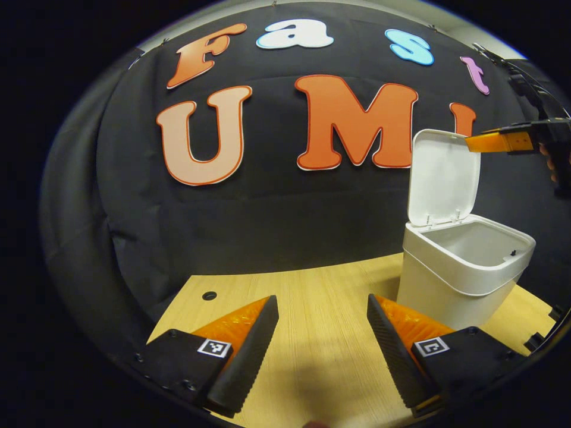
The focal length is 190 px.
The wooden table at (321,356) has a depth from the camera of 145 millimetres.
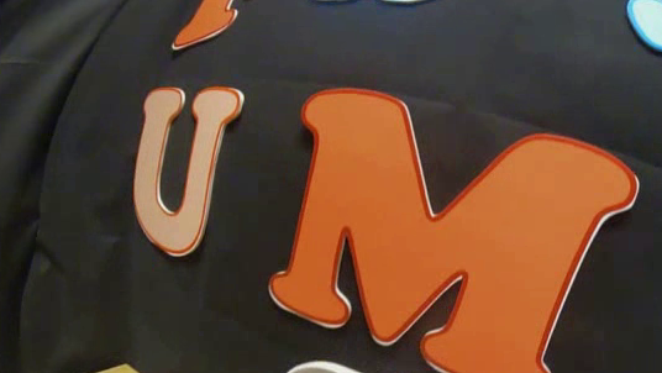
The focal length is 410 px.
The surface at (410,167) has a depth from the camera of 376 millimetres.
